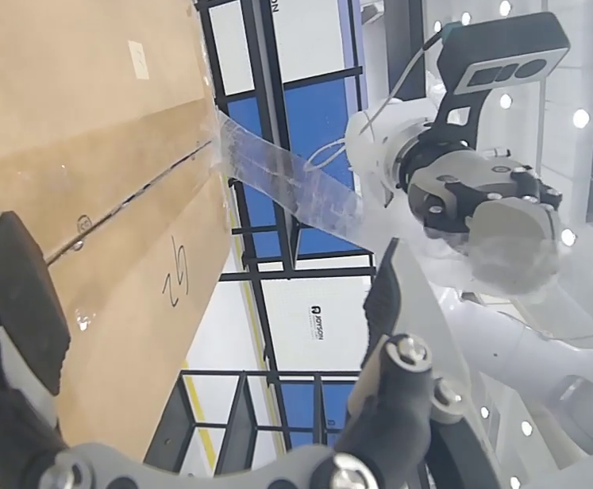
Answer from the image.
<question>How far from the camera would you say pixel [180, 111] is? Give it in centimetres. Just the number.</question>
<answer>26</answer>
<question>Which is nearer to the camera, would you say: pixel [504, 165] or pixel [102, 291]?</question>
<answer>pixel [102, 291]</answer>
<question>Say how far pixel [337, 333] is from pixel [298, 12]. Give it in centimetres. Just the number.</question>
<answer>266</answer>
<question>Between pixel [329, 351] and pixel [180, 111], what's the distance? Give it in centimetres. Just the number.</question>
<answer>370</answer>
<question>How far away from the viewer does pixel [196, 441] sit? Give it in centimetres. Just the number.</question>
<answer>198</answer>
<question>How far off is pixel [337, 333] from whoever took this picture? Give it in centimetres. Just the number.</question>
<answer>368</answer>
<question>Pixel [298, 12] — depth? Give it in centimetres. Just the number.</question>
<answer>261</answer>
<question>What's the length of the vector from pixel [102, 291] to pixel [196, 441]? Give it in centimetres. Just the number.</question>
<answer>215</answer>
